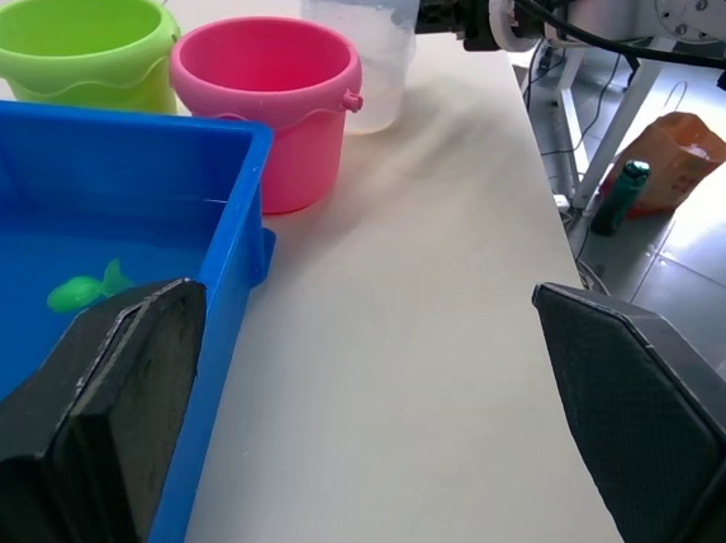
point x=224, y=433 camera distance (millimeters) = 223
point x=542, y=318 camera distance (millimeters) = 94
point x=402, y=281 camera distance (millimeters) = 302
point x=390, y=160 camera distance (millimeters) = 391
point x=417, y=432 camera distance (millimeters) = 233
